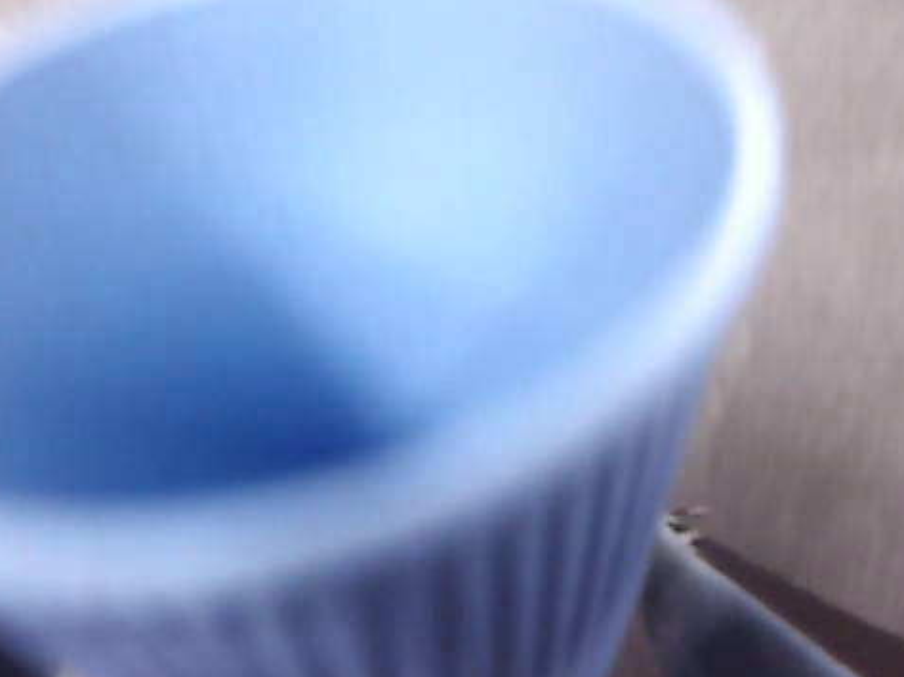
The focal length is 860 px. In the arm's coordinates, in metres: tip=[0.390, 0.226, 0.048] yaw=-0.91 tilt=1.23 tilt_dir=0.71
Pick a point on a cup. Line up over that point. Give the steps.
Cup: at (313, 344)
Spot straight below the gripper: (386, 649)
Offset right in the picture ≈ -0.005 m
Offset up in the picture ≈ 0.019 m
Picture right, in the arm's axes = (cos(yaw), sin(yaw)) = (cos(-0.91), sin(-0.91)) = (0.614, -0.790)
Picture up, in the arm's axes = (-sin(yaw), cos(yaw)) = (0.790, 0.614)
Move = offset right · picture right + offset up · picture up = -0.005 · (0.614, -0.790) + 0.019 · (0.790, 0.614) = (0.012, 0.016) m
New position = tip + move = (0.390, 0.226) + (0.012, 0.016) = (0.402, 0.242) m
Length of the move = √(0.012² + 0.016²) = 0.02000 m
Lined up before moving (within 0.02 m)? 0.02000 ≥ 0.02, so no
